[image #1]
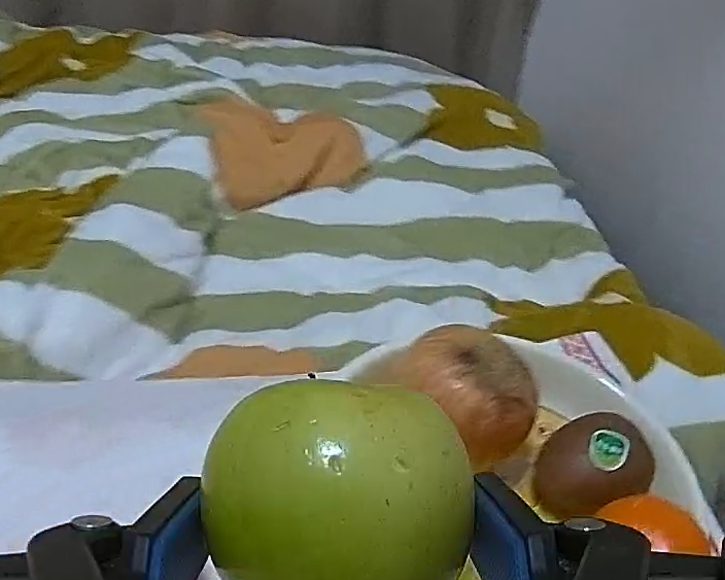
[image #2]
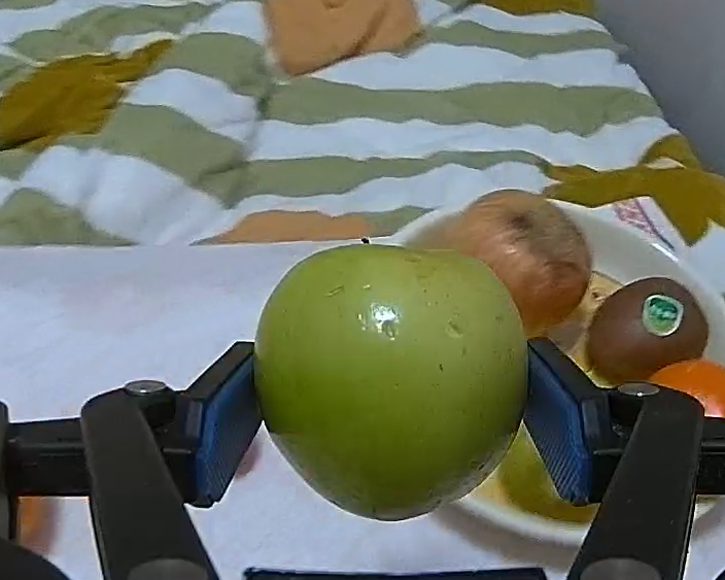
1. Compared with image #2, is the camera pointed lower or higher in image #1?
Higher
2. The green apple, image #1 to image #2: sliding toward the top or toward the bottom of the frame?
Toward the top
